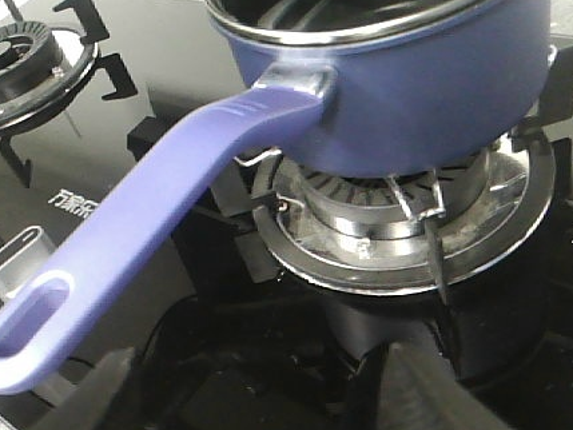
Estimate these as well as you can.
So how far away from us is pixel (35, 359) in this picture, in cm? 16.0 cm
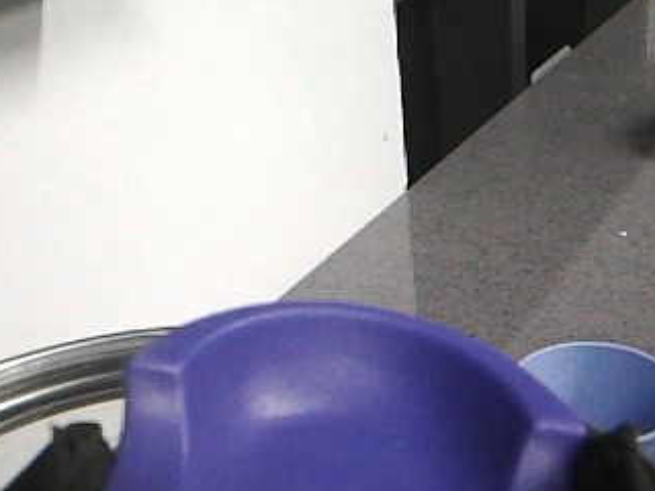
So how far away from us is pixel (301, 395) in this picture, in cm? 12.9 cm
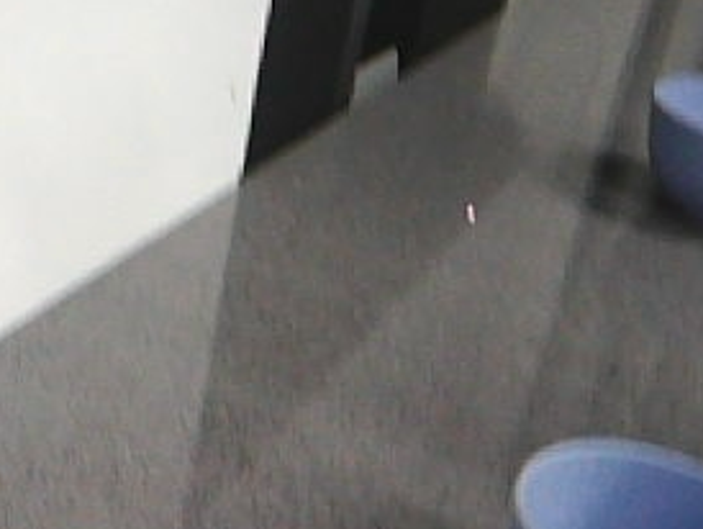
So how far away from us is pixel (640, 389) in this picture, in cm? 66.3 cm
